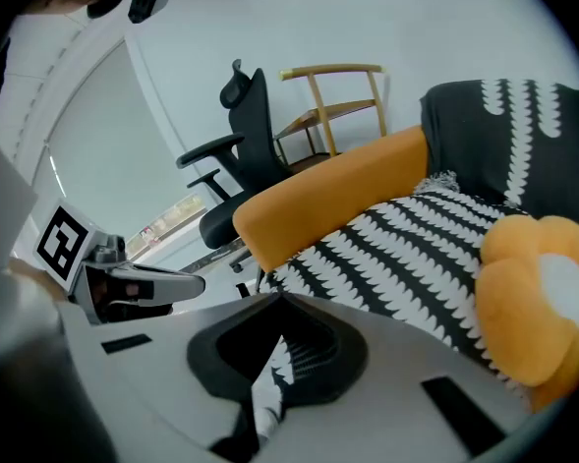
the camera and the spot at x=296, y=97 more than 400 millimetres apart? Yep.
Need to know the nearer one: the spot at x=142, y=251 or the spot at x=392, y=131. Tell me briefly. That's the spot at x=392, y=131.
Tell me the distance from the viewpoint to the spot at x=160, y=220. Tell me briefly. 1235 millimetres from the camera.
What's the distance to the spot at x=182, y=143 from the camera position? Tell me briefly. About 805 millimetres from the camera.
What distance is there between the spot at x=182, y=143 and the spot at x=160, y=220? Tell me briefly. Best guess: 885 millimetres.
please estimate depth for the spot at x=404, y=214
Tell me briefly. I'd estimate 273 millimetres.
Please tell me the depth of the spot at x=204, y=268 as seen from the camera. Tell me briefly. The depth is 1218 millimetres.
